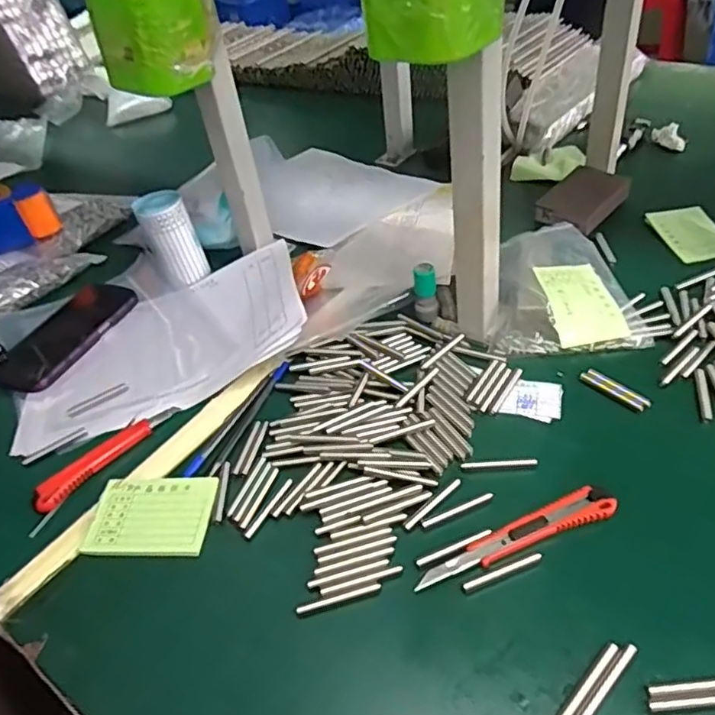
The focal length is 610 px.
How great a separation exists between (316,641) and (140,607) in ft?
0.426

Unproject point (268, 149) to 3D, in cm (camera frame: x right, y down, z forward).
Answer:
(-11.1, -26.0, 76.4)

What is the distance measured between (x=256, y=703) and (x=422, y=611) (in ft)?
0.388

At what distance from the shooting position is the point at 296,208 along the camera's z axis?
2.835 feet

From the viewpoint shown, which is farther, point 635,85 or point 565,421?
point 635,85

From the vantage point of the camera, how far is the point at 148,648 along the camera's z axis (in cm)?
40.9

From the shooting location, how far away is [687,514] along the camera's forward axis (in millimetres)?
429

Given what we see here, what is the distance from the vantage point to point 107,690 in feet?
1.291

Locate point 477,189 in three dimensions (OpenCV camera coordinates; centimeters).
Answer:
(9.7, -13.7, 49.3)

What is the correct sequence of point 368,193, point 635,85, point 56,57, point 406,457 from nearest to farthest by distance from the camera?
point 406,457
point 368,193
point 635,85
point 56,57

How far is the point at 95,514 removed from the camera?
1.634 ft

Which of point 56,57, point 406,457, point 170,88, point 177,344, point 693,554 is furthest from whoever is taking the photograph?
point 56,57

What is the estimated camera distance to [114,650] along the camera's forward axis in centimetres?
41.2

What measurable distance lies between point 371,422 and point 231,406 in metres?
0.143

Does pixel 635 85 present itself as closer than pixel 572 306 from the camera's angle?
No

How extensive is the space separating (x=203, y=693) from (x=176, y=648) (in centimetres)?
3.7

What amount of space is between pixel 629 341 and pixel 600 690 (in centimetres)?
31.7

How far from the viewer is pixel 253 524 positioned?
0.471 metres

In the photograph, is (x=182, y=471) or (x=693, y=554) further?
(x=182, y=471)

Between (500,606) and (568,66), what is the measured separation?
962 mm

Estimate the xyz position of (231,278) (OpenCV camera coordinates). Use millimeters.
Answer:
(-149, -94, 726)

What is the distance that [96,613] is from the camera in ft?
1.431

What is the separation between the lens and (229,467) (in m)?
0.515
